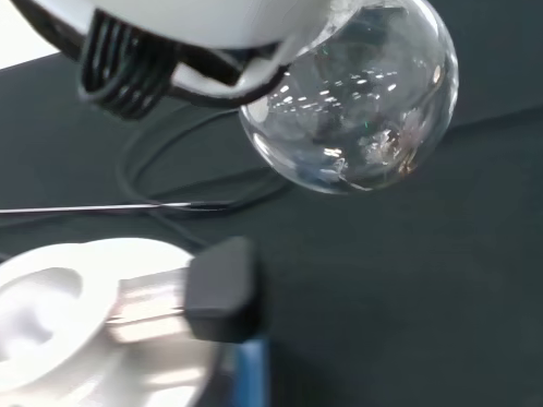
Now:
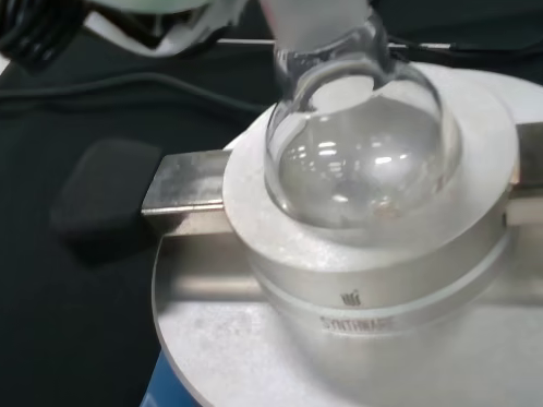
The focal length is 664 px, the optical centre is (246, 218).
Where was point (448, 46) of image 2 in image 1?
[187, 204]
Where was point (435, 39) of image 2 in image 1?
[179, 199]
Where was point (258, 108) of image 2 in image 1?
hidden
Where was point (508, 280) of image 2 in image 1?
[128, 378]
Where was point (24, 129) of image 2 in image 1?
out of view
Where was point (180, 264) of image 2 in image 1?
out of view
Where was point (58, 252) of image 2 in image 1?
out of view
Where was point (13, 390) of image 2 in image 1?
out of view
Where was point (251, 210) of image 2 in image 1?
out of view
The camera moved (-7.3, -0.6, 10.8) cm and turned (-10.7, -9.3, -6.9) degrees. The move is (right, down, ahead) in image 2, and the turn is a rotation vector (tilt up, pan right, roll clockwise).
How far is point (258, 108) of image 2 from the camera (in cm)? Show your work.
In image 1: hidden, so can't triangulate
Depth by eye ≈ 40.4 cm
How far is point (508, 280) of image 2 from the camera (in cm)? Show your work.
In image 1: (128, 378)
Lens distortion: small
With the camera's turn undone = (128, 378) rotated by (10.7, 9.3, 6.9) degrees = (228, 241)
Shift in x = 228 − 508 = -280 px
Pixels from centre = 228 − 246 = -18 px
Depth = (focal length × move right − pixels from centre × move ahead) / shift = (664 × (-7.3) − (-18) × 10.8) / (-280) = (-4847.2 − (-194.4)) / (-280) = -4652.8 / (-280) = 16.6 cm
